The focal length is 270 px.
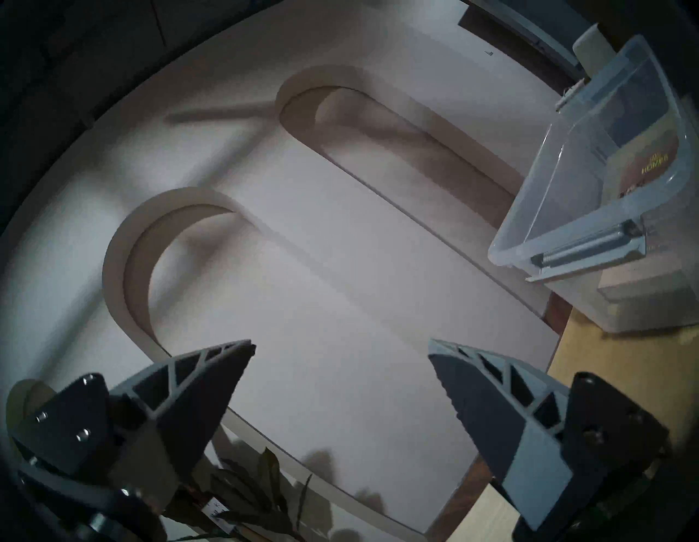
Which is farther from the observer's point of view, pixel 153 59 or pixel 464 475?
pixel 153 59

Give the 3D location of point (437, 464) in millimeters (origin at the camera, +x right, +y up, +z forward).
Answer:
(473, -995, 1227)

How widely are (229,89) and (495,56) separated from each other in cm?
266.2

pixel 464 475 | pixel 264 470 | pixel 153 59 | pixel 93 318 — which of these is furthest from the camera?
pixel 153 59

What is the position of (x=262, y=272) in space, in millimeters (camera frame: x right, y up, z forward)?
(-431, -15, 1380)

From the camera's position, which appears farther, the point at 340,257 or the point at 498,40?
the point at 498,40

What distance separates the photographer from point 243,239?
1.415 m

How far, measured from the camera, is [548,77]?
2.371 metres

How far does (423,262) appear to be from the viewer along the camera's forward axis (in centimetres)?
133.5

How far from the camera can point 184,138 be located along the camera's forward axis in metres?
1.340

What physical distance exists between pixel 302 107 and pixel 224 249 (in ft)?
3.670

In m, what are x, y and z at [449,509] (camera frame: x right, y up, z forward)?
(0.537, -1.234, 1.142)

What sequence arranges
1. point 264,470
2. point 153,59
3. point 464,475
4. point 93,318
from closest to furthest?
point 264,470
point 93,318
point 464,475
point 153,59

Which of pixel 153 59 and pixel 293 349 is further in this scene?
pixel 153 59

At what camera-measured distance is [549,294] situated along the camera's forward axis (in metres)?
1.596

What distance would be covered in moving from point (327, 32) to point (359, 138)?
0.954 metres

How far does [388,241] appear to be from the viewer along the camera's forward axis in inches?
52.75

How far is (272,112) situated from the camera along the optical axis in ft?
4.789

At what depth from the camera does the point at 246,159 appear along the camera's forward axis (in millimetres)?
1352

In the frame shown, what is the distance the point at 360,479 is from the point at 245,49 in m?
2.681

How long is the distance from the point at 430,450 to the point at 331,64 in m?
2.398

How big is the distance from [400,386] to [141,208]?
1.596m

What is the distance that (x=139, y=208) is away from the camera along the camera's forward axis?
1216mm
